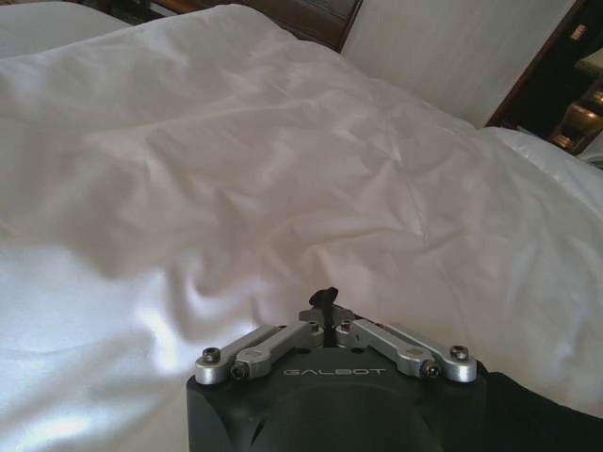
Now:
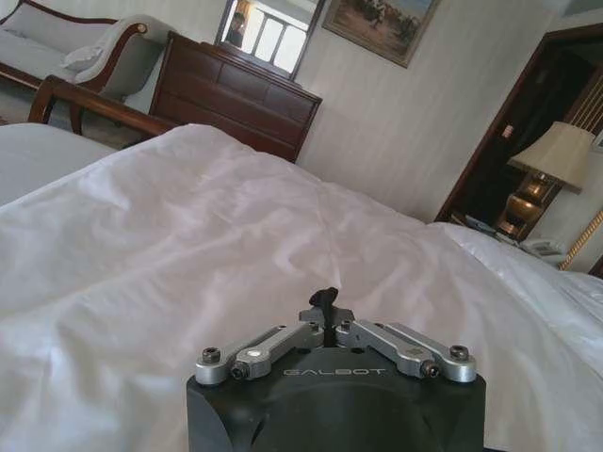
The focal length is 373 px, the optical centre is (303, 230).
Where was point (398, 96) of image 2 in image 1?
out of view
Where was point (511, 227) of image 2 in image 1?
[566, 140]
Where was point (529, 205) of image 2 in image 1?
[591, 115]
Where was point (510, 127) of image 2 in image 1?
[581, 27]
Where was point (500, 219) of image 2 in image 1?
[555, 132]
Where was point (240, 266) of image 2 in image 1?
[302, 130]
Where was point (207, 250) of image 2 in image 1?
[268, 111]
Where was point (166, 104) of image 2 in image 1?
out of view
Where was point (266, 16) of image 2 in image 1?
out of view
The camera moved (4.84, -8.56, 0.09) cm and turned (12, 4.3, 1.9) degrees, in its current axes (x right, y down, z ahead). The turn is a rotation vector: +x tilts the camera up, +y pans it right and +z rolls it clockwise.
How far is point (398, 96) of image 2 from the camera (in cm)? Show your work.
In image 1: out of view, so can't triangulate
Estimated depth ≈ 324.5 cm
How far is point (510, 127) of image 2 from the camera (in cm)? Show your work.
In image 1: (581, 27)
Lens distortion: small
Corrected for the turn = (581, 27) rotated by (-12, -4.3, -1.9) degrees = (515, 119)
Disparity in y = 119 − 127 = -8 px, too small to triangulate
Estimated depth ≈ 323.5 cm
